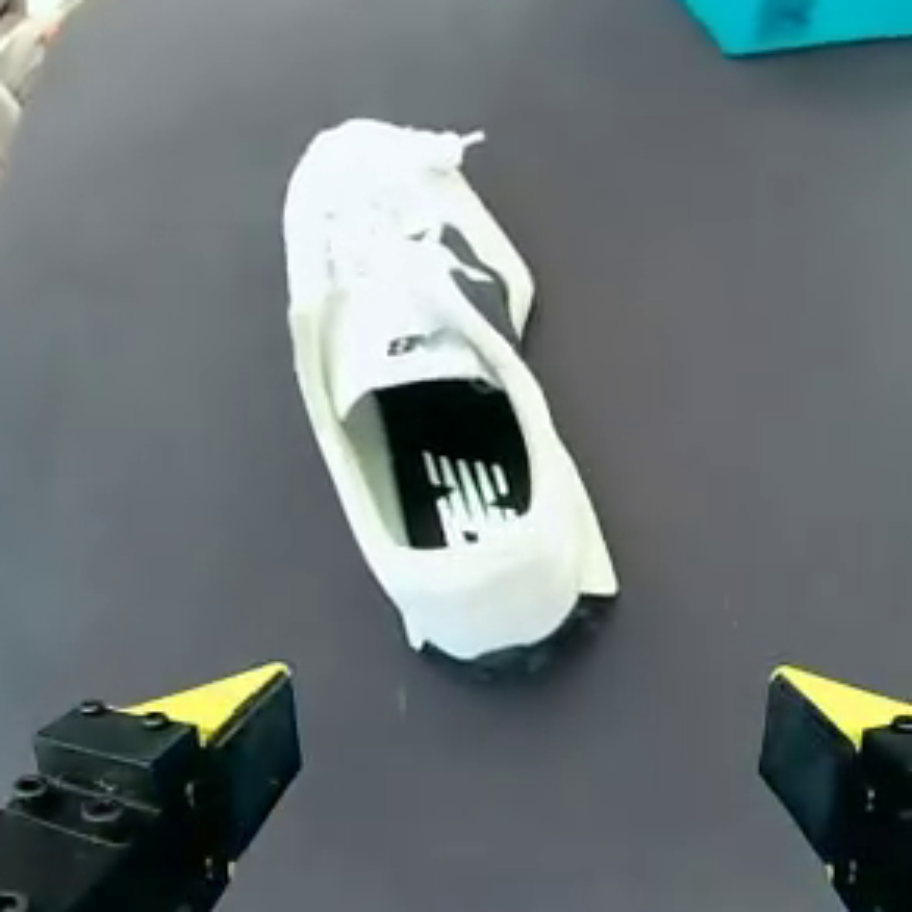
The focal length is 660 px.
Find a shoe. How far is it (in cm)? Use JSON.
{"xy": [470, 513], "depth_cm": 25.9}
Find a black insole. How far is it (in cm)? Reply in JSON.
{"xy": [457, 435], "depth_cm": 27.1}
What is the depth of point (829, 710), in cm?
8.3
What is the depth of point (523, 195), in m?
0.354
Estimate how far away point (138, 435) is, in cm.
33.9
